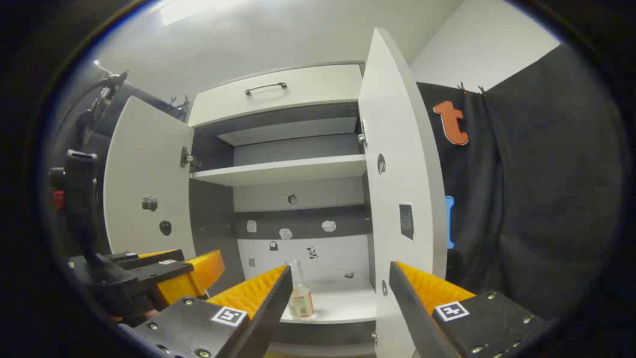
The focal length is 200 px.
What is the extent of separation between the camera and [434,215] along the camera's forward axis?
13.4cm

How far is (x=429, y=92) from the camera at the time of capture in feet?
2.559

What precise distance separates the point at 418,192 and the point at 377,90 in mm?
190

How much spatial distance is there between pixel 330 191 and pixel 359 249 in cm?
26.3

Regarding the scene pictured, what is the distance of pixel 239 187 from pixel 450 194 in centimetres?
88.3

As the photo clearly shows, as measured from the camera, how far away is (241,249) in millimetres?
660

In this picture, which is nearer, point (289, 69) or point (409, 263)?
point (409, 263)

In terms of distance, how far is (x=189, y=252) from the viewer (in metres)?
0.368

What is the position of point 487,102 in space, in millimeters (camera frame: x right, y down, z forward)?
(950, -519, 698)

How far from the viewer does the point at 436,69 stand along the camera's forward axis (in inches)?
45.99

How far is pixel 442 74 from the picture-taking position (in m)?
1.110

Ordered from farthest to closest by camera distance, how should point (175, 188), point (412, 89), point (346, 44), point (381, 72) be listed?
point (346, 44) → point (175, 188) → point (381, 72) → point (412, 89)

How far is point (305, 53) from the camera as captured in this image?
1.418 meters

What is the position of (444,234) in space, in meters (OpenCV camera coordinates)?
(0.105, 0.053, 0.130)

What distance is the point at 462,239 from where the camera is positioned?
66.5cm

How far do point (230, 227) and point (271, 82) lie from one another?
54.5 centimetres

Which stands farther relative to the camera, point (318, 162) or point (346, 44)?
point (346, 44)

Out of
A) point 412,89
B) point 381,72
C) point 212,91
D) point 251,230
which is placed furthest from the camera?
point 251,230

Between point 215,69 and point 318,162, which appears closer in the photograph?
point 318,162

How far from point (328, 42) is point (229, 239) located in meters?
1.774

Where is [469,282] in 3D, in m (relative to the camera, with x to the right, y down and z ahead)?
(0.759, 0.600, 0.619)

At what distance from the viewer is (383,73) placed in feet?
0.674

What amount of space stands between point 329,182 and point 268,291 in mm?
591
